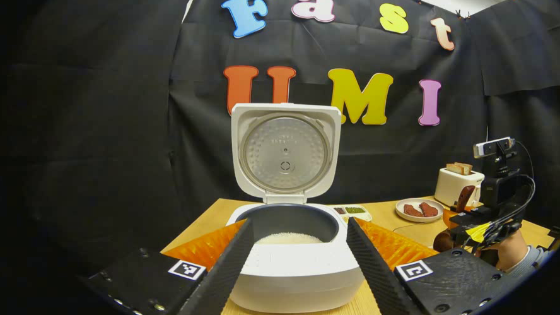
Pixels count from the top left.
(1) Which is further off, point 342,174 or the white rice cooker seen at 297,282?
Solution: I'd go with point 342,174.
(2) What distance separates point 324,230 from the camera in inches?
Solution: Depth: 15.4 inches.
(3) i need the depth for point 281,226
In inches, please.
Solution: About 17.8 inches from the camera.
(4) Next, the distance between the white rice cooker seen at 297,282 and point 308,110. In inches, please.
Solution: I get 13.0 inches.
(5) Less than 19 inches from the camera: is that where point 449,95 is? (yes/no)
Solution: no
(6) Who's farther from the camera here, point 308,110 or point 189,112?
Solution: Point 189,112 is more distant.
(7) Would you say point 389,52 sits under 20 inches away from the camera? (yes/no)
Solution: no
